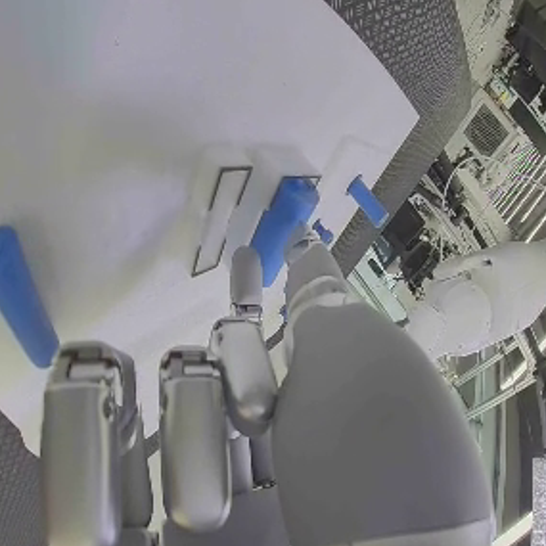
the surface at (361, 117) depth:
181 millimeters.
the surface at (75, 263) z distance from camera:
88 millimeters.
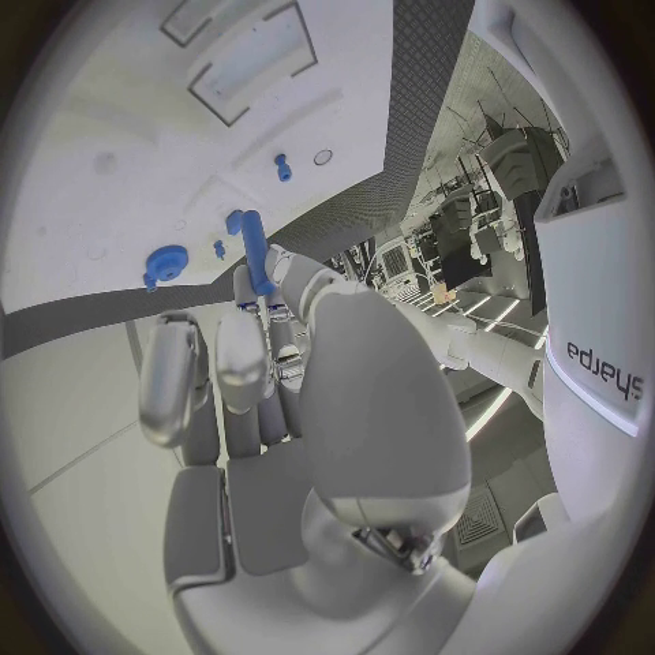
the surface at (370, 251) depth:
710 millimeters.
the surface at (483, 351) z distance from camera:
329 millimeters.
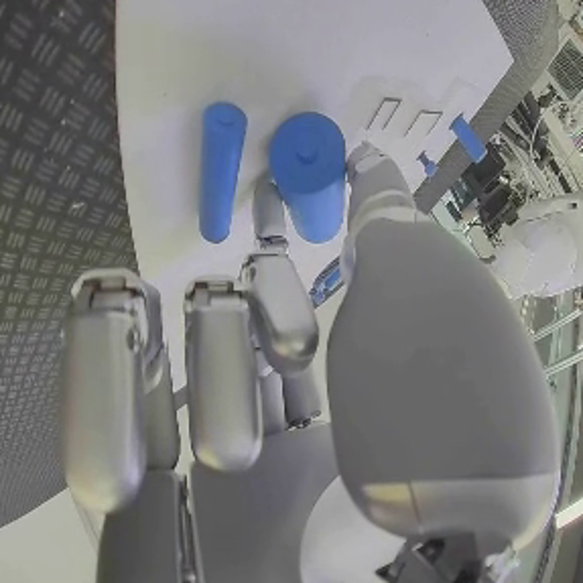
the surface at (307, 161) depth:
111 millimeters.
the thick blue cylinder at pixel (311, 173) z distance from camera:
112 millimeters.
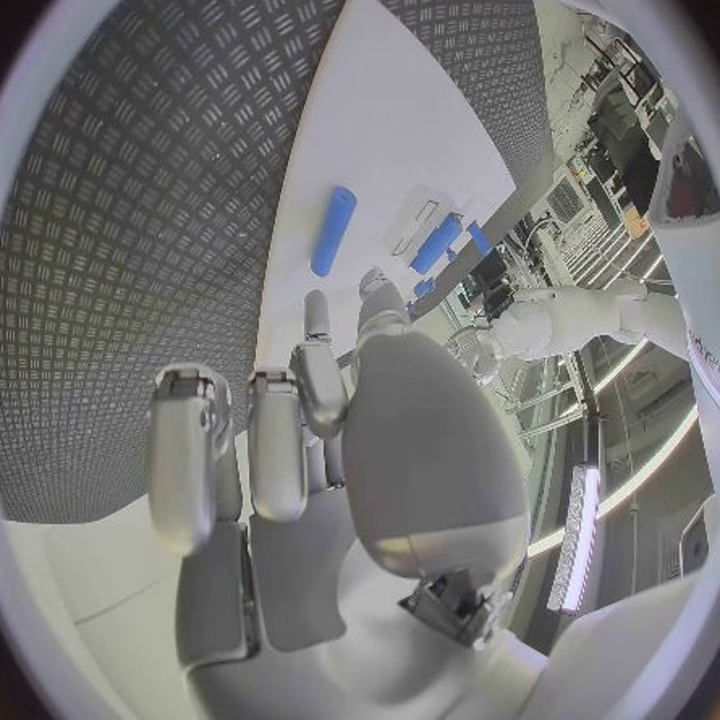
the board at pixel (385, 114) depth:
85 millimeters.
the surface at (427, 209) z distance from camera:
161 millimeters.
